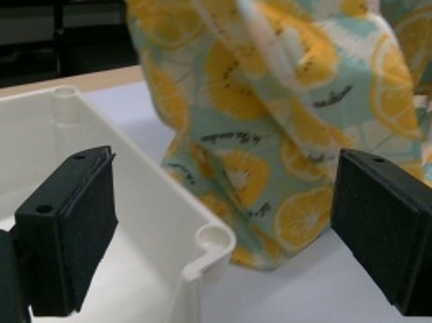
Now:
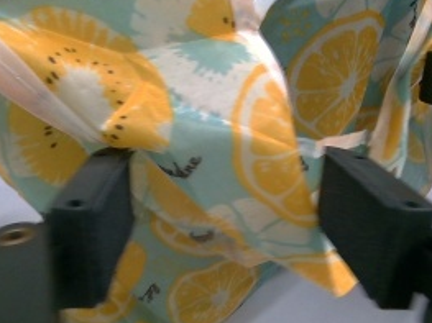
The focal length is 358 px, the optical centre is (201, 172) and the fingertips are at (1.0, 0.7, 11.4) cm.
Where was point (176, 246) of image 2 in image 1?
[290, 170]
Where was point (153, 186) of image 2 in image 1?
[295, 115]
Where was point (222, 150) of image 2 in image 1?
[366, 81]
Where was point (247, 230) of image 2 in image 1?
[365, 147]
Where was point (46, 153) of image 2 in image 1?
[222, 91]
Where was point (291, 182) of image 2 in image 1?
[405, 106]
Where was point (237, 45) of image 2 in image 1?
[369, 21]
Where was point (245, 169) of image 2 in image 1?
[376, 97]
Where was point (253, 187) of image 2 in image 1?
[378, 111]
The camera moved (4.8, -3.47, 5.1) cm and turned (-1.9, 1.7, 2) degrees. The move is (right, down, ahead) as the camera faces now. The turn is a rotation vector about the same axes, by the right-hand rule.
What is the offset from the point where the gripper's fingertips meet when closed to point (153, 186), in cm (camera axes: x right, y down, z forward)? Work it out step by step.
In image 1: (295, 115)
Lens distortion: small
With the camera's turn undone = (295, 115) rotated by (1.9, -1.7, -2) degrees = (282, 100)
Shift in x = 282 - 153 = 129 px
Pixels from centre = 282 - 201 = 81 px
Depth = (focal length * move right - pixels from centre * move ahead) / shift = (358 * 4.8 - 81 * 5.1) / 129 = (1718.4 - 413.1) / 129 = 1305.3 / 129 = 10.1 cm
Right of the camera = (x - centre x) * depth / focal length = (153 - 201) * 10.1 / 358 = -1.4 cm
Down from the camera = (y - centre y) * depth / focal length = (186 - 172) * 10.1 / 358 = 0.4 cm
Offset = (right, down, depth) - fingertips = (-1.4, 0.4, 10.1) - (1.0, 0.7, 11.4) = (-2.4, -0.3, -1.3) cm
Between the fingers? maybe
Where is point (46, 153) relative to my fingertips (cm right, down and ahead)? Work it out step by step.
In image 1: (222, 91)
Lens distortion: small
With the camera's turn undone = (222, 91) rotated by (1.9, -1.7, -2) degrees = (208, 78)
Shift in x = 208 - 46 = 162 px
Pixels from centre = 208 - 201 = 7 px
Depth = (focal length * move right - pixels from centre * move ahead) / shift = (358 * 4.8 - 7 * 5.1) / 162 = (1718.4 - 35.7) / 162 = 1682.7 / 162 = 10.4 cm
Right of the camera = (x - centre x) * depth / focal length = (46 - 201) * 10.4 / 358 = -4.5 cm
Down from the camera = (y - centre y) * depth / focal length = (153 - 172) * 10.4 / 358 = -0.6 cm
Offset = (right, down, depth) - fingertips = (-4.5, -0.6, 10.4) - (1.0, 0.7, 11.4) = (-5.5, -1.3, -1.0) cm
Between the fingers? no
